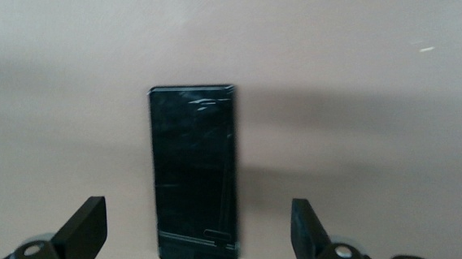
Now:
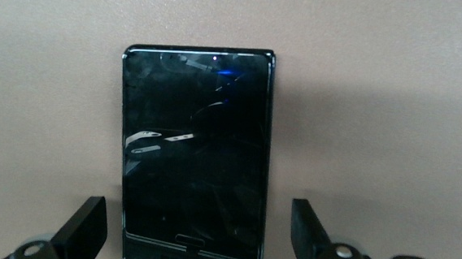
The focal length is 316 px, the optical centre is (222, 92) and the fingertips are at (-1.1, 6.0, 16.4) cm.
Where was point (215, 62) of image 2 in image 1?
[199, 95]
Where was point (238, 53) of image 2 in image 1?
[211, 91]
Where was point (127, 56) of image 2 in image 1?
[150, 93]
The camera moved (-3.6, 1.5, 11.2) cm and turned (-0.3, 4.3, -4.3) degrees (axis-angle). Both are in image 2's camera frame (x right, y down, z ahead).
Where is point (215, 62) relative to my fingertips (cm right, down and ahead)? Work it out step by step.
In image 1: (199, 95)
Lens distortion: small
Corrected for the turn = (199, 95) rotated by (0.3, -4.3, 4.3) degrees = (175, 91)
Shift in x = 175 - 215 = -40 px
Pixels from centre = 175 - 222 = -47 px
Depth = (focal length × move right - pixels from centre × move ahead) / shift = (316 × (-3.6) - (-47) × 11.2) / (-40) = (-1137.6 - (-526.4)) / (-40) = -611.2 / (-40) = 15.3 cm
Right of the camera = (x - centre x) × depth / focal length = (215 - 222) × 15.3 / 316 = -0.3 cm
Down from the camera = (y - centre y) × depth / focal length = (62 - 92) × 15.3 / 316 = -1.5 cm
Offset = (right, down, depth) - fingertips = (-0.3, -1.5, 15.3) - (-1.1, 6.0, 16.4) = (0.8, -7.5, -1.1) cm
Between the fingers? no
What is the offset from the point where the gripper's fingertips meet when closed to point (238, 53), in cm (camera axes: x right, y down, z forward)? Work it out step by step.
In image 1: (211, 91)
Lens distortion: small
Corrected for the turn = (211, 91) rotated by (0.3, -4.3, 4.3) degrees = (187, 88)
Shift in x = 187 - 238 = -51 px
Pixels from centre = 187 - 222 = -35 px
Depth = (focal length × move right - pixels from centre × move ahead) / shift = (316 × (-3.6) - (-35) × 11.2) / (-51) = (-1137.6 - (-392)) / (-51) = -745.6 / (-51) = 14.6 cm
Right of the camera = (x - centre x) × depth / focal length = (238 - 222) × 14.6 / 316 = 0.7 cm
Down from the camera = (y - centre y) × depth / focal length = (53 - 92) × 14.6 / 316 = -1.8 cm
Offset = (right, down, depth) - fingertips = (0.7, -1.8, 14.6) - (-1.1, 6.0, 16.4) = (1.8, -7.8, -1.8) cm
Between the fingers? no
